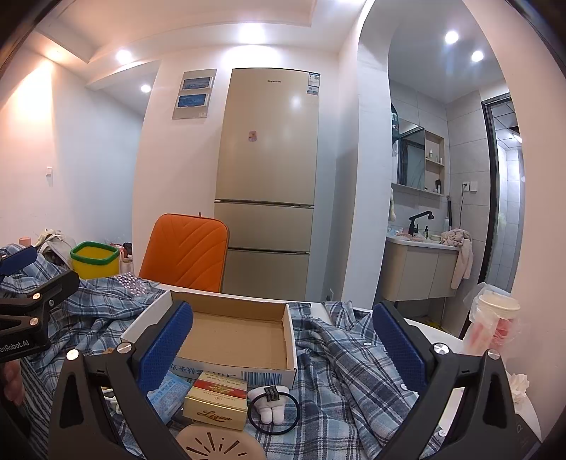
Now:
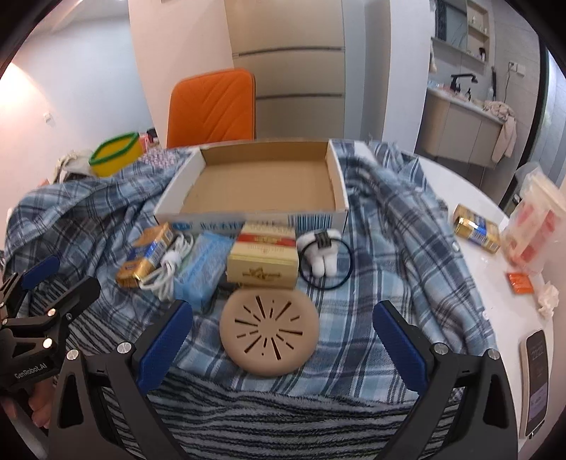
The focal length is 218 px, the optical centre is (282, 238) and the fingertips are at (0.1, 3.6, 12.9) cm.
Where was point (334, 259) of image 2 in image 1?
[282, 410]
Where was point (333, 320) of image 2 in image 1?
[280, 458]
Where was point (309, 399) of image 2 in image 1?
out of view
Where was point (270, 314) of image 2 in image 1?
[219, 448]
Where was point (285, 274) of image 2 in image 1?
[235, 418]
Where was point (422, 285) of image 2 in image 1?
[369, 425]
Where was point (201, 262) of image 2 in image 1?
[159, 395]
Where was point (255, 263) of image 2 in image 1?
[209, 406]
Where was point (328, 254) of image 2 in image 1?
[275, 406]
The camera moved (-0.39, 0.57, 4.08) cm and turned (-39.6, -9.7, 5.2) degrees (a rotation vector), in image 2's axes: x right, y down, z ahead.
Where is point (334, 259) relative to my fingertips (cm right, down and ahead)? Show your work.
In image 1: (282, 410)
Lens distortion: too large to triangulate
Estimated depth ≈ 21.2 cm
Right of the camera ≈ 5.2 cm
Down from the camera ≈ 2.1 cm
Offset = (right, down, depth) − fingertips = (5.2, 2.1, 21.2) − (0.1, 3.6, 12.9) = (5.1, -1.5, 8.3) cm
Between the fingers? no
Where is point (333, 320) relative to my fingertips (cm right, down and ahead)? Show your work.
In image 1: (280, 458)
Lens distortion: too large to triangulate
Estimated depth ≈ 18.4 cm
Right of the camera ≈ 4.6 cm
Down from the camera ≈ 7.5 cm
Offset = (right, down, depth) − fingertips = (4.6, 7.5, 18.4) − (0.1, 3.6, 12.9) = (4.5, 3.9, 5.5) cm
Between the fingers? no
